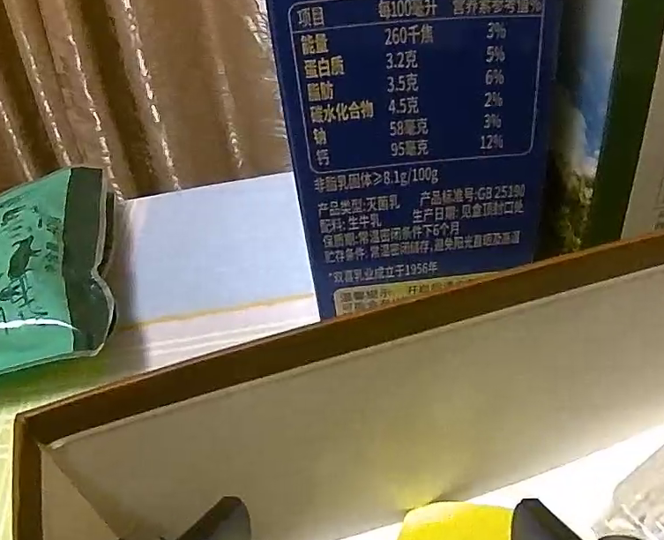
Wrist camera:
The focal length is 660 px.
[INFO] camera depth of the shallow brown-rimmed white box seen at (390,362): 7 inches
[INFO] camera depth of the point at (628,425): 9 inches
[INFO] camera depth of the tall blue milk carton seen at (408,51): 8 inches
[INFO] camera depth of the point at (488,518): 8 inches
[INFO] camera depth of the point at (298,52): 8 inches
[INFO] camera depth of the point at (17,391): 12 inches
